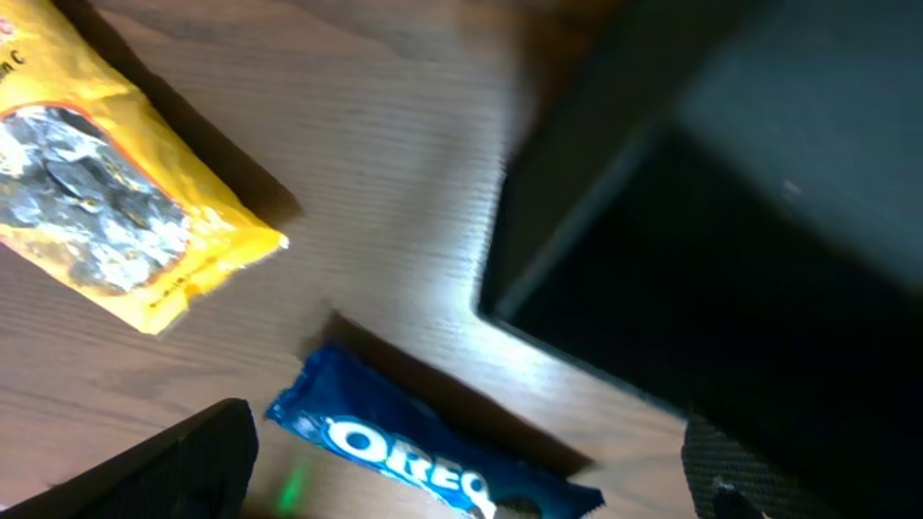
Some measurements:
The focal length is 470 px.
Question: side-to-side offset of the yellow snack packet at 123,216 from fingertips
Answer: 13.7 cm to the left.

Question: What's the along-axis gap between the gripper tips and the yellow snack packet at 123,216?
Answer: Approximately 10.4 cm.

